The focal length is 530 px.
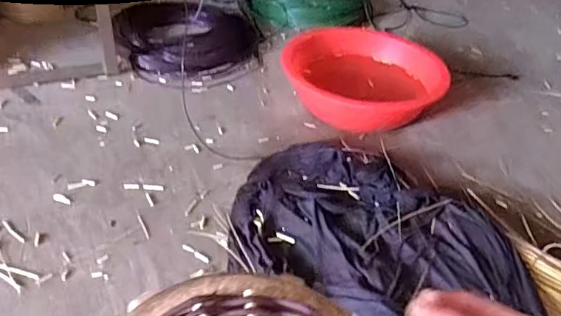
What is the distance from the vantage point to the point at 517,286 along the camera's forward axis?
1.138 meters

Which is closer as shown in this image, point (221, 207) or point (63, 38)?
point (221, 207)

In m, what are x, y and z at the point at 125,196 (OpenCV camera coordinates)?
(-0.388, 0.097, 1.336)

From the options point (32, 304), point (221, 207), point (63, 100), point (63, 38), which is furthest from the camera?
point (63, 38)

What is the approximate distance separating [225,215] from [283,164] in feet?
0.863

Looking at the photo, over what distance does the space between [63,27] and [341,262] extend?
1.537 metres

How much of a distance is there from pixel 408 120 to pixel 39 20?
148.0cm

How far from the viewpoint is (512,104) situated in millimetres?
1760

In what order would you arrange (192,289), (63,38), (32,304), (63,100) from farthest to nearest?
(63,38)
(63,100)
(32,304)
(192,289)

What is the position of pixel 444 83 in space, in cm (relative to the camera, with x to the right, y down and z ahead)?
(54.4, -24.9, 177.5)

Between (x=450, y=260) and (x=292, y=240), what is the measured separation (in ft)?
1.185

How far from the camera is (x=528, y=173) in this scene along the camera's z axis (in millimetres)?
1623

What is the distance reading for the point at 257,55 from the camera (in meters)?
2.057

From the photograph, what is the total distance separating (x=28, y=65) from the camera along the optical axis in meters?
1.820

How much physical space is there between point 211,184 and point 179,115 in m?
0.359

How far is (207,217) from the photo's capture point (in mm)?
1293

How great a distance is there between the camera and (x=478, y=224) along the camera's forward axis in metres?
1.288

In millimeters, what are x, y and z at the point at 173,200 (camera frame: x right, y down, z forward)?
(-271, 107, 1343)

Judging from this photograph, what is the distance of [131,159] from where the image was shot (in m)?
1.469

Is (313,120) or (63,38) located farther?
(63,38)

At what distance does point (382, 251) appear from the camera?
1213 millimetres

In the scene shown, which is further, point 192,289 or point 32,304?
point 32,304

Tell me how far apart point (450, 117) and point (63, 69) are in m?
1.316
